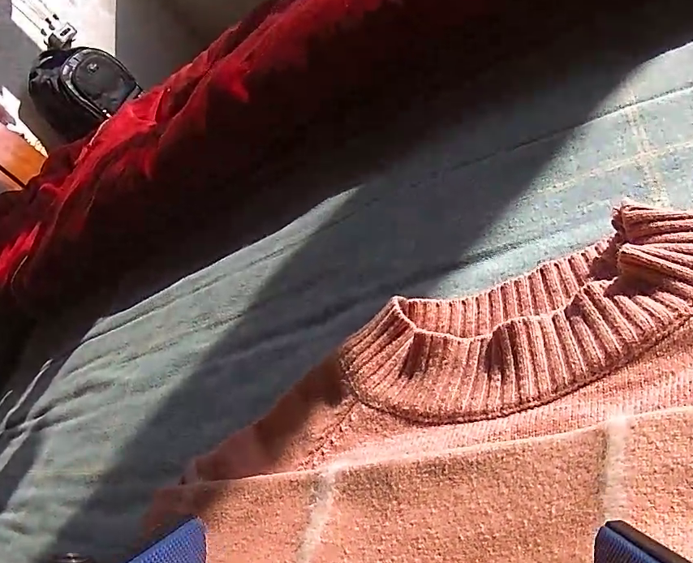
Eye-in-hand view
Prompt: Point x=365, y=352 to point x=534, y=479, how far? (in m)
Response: 0.133 m

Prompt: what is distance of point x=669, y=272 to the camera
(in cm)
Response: 22.2 cm

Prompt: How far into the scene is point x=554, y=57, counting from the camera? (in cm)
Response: 44.2 cm

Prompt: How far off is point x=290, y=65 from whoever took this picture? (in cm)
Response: 58.8 cm

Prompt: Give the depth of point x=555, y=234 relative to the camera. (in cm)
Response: 30.8 cm

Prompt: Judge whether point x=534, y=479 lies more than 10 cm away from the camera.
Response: yes

